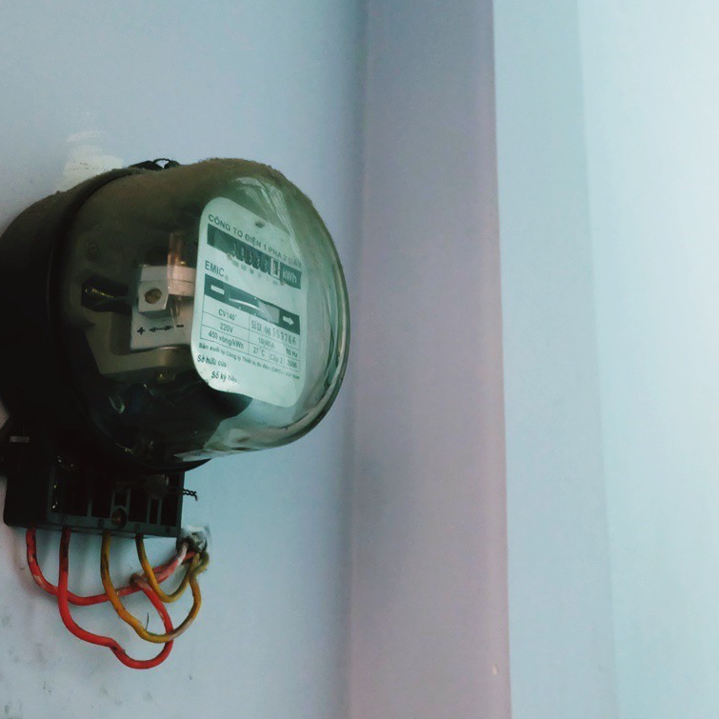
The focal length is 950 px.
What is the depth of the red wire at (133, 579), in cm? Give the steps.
Edges: (30, 573), (183, 583)
Real size ≈ 7.7 cm
Size in the image = √((183 − 30)² + (583 − 573)²) = 153 px
Distance from the camera = focal length × real size ÷ size in the image = 950 × 7.7 ÷ 153 = 47.8 cm
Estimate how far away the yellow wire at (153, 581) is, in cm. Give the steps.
Edges: (141, 537), (141, 639)
Real size ≈ 5.3 cm
Size in the image = 639 − 537 = 102 px
Distance from the camera = focal length × real size ÷ size in the image = 950 × 5.3 ÷ 102 = 49.4 cm
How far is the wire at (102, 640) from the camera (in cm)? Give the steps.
Edges: (58, 571), (170, 654)
Real size ≈ 6.9 cm
Size in the image = √((170 − 58)² + (654 − 571)²) = 139 px
Distance from the camera = focal length × real size ÷ size in the image = 950 × 6.9 ÷ 139 = 47.2 cm
